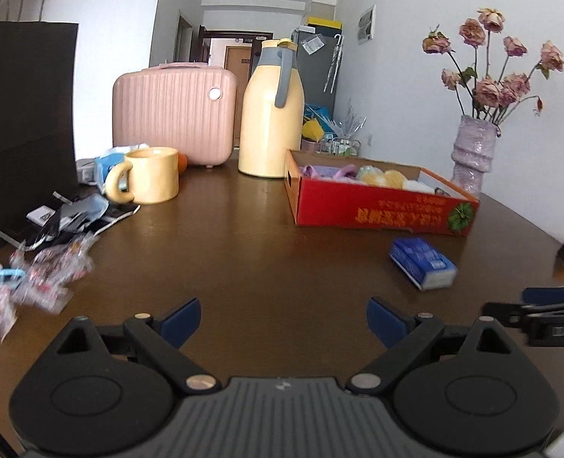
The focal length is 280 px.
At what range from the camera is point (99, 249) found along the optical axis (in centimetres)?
29.5

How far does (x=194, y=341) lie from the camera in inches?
7.88

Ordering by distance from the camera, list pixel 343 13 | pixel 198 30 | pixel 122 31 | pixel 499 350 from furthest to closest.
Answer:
pixel 198 30 > pixel 343 13 > pixel 122 31 > pixel 499 350

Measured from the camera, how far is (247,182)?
1.879 ft

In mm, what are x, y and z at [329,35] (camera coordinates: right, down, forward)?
(533, -2223, 2663)

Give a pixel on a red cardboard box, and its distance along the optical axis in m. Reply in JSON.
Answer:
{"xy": [377, 210], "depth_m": 0.399}

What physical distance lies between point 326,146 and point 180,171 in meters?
1.956

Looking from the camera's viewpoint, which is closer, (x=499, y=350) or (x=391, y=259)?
(x=499, y=350)

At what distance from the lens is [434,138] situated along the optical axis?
1.224 metres

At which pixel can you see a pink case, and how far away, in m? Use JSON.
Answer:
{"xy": [173, 114], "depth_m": 0.570}

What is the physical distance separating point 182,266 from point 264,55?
0.489 m

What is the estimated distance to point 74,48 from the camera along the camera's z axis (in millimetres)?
312

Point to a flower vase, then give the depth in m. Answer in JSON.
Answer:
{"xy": [472, 152], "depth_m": 0.653}

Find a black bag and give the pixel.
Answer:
(26, 129)

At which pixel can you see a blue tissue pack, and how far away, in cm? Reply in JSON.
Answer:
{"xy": [423, 263], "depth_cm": 28.9}

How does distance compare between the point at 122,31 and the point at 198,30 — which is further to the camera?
the point at 198,30

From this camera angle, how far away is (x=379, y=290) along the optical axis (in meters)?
0.281

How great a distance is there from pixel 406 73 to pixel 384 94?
32.6 cm

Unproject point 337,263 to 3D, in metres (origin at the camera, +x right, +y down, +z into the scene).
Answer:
(0.064, 0.041, 0.324)

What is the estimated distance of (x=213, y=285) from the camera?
0.267m

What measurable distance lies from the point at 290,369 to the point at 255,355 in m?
0.028

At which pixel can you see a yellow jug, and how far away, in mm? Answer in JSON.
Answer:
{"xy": [270, 110], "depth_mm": 553}

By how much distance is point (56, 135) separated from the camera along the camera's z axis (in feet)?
1.117
